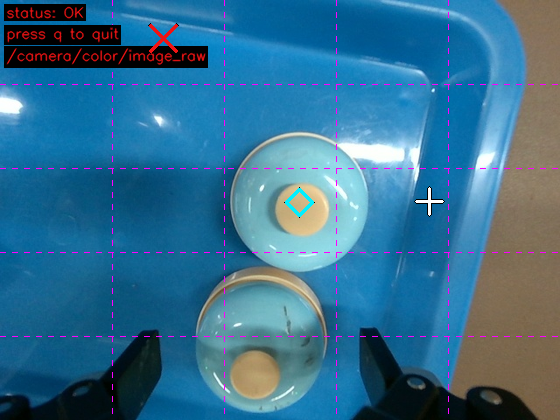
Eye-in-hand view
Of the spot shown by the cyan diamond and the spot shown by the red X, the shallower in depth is the spot shown by the cyan diamond.
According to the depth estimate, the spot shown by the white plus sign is 157 millimetres from the camera.
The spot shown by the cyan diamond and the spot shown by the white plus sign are 69 millimetres apart.
